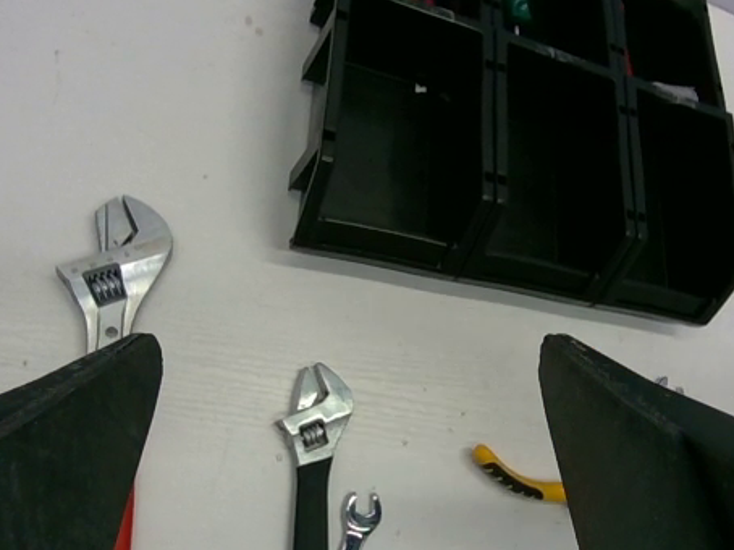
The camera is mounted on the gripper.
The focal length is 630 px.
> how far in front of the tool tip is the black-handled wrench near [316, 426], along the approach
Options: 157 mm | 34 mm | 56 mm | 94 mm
94 mm
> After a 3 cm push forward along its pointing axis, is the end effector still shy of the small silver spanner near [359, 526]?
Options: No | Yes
Yes
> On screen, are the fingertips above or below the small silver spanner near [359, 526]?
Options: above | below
above
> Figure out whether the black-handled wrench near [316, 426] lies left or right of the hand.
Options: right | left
left
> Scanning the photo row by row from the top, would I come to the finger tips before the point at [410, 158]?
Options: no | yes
no
